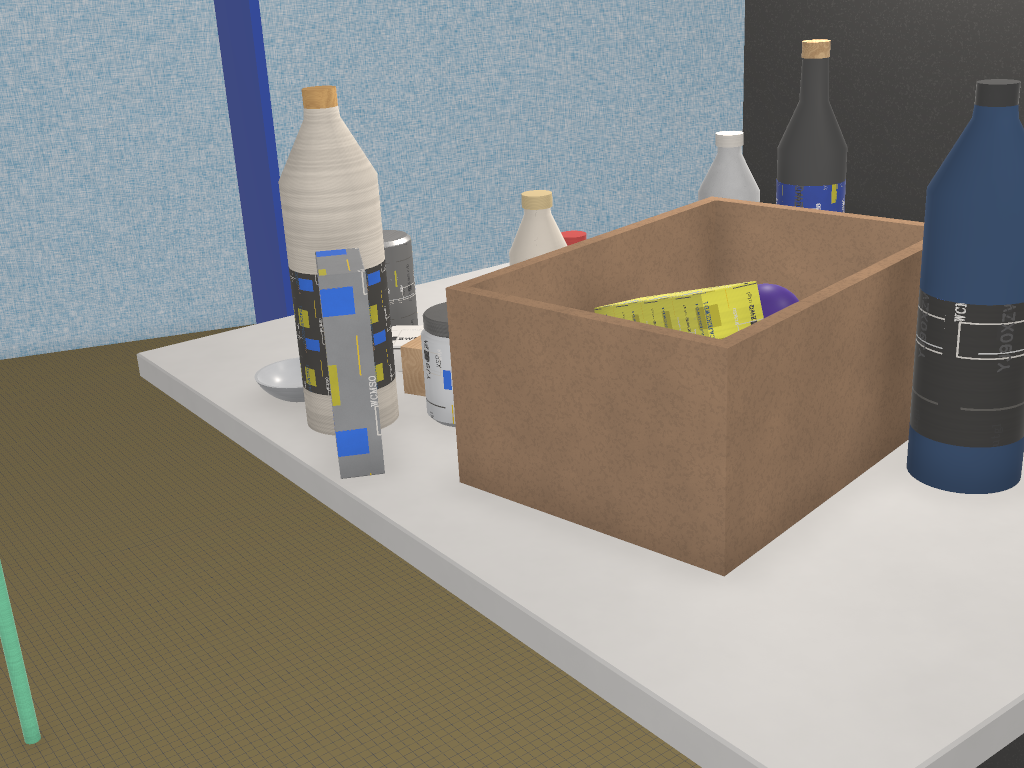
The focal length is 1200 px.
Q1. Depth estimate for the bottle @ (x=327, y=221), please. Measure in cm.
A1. Around 104.6cm.

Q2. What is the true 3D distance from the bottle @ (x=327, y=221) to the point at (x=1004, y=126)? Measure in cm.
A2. Close to 54.7cm.

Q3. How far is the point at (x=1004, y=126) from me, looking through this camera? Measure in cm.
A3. Approximately 86.8cm.

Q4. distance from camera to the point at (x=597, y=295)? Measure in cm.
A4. Approximately 108.1cm.

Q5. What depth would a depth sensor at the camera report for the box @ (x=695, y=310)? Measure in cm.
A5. Roughly 88.9cm from the viewpoint.

